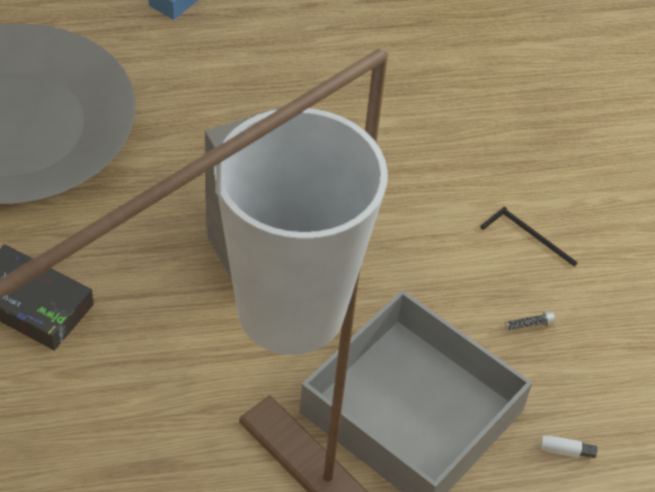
Q: Give me the range from the camera to the box at (35, 301). Report lengths in mm. Digits only.
A: 1036
Q: Would you say the plug at (567, 447) or pixel (357, 199) is farther from the camera?
A: plug at (567, 447)
Q: distance from camera to the hex key at (530, 231)? Report lengths in mm. Digits only.
A: 1133
